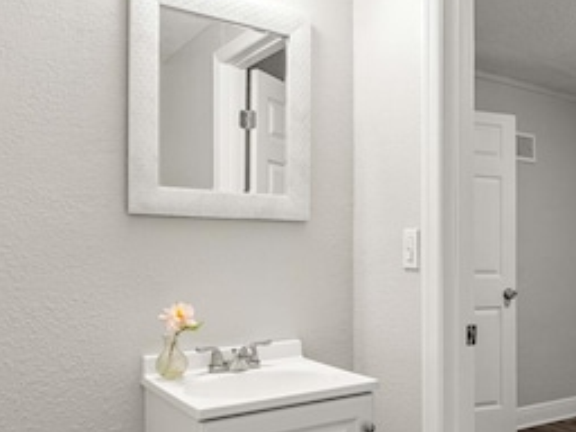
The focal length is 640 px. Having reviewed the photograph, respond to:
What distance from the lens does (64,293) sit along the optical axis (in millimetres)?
1740

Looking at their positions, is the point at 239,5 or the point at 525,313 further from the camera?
the point at 525,313

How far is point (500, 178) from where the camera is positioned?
3.88 m

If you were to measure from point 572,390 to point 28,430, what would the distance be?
3849 mm

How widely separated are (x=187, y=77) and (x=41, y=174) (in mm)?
477

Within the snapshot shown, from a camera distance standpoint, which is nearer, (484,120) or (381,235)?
(381,235)

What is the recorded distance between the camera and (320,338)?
2.06 m

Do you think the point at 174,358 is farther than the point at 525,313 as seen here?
No

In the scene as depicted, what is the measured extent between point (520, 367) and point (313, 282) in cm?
266

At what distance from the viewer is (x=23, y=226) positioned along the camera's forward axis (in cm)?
171

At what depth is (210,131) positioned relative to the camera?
6.40 ft

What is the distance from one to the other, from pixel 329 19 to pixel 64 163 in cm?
95

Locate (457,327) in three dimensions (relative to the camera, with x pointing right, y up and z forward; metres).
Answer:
(0.48, -0.31, 1.71)

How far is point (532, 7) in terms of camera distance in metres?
3.00

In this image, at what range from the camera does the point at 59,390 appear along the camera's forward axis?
1.72m

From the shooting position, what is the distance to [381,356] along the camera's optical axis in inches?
77.5

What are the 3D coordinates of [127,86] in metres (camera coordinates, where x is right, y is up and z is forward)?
(-0.42, 0.34, 1.86)

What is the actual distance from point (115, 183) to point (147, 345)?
1.48 feet

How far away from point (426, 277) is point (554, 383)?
10.1ft

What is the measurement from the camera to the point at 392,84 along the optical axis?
1958 millimetres

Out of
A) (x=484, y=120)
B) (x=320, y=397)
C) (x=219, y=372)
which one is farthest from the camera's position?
(x=484, y=120)

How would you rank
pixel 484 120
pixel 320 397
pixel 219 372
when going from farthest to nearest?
pixel 484 120 > pixel 219 372 > pixel 320 397

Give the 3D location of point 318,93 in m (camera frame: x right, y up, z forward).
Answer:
(0.11, 0.39, 2.11)
